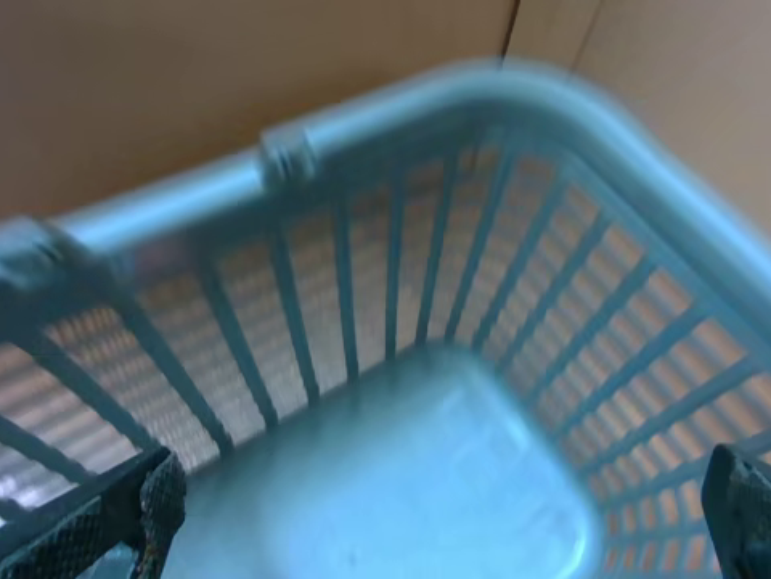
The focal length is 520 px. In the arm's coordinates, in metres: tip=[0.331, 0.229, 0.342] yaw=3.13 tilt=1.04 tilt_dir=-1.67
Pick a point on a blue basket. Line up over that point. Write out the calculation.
Blue basket: pixel (574, 111)
Where the gripper would land: below the picture
Error right in the picture ~ 0.083 m
Error up in the picture ~ 0.213 m
Picture right, in the arm's axes = (cos(yaw), sin(yaw)) = (cos(3.13), sin(3.13)) = (-1.000, 0.012)
Picture up, in the arm's axes = (-sin(yaw), cos(yaw)) = (-0.012, -1.000)
Move = error right * picture right + error up * picture up = 0.083 * (-1.000, 0.012) + 0.213 * (-0.012, -1.000) = (-0.086, -0.212) m
New position = tip + move = (0.331, 0.229) + (-0.086, -0.212) = (0.245, 0.017) m
Distance to move = sqrt((-0.086)**2 + (-0.212)**2) = 0.229 m
Lined up to begin with (within 0.02 m)? 0.229 >= 0.02, so no
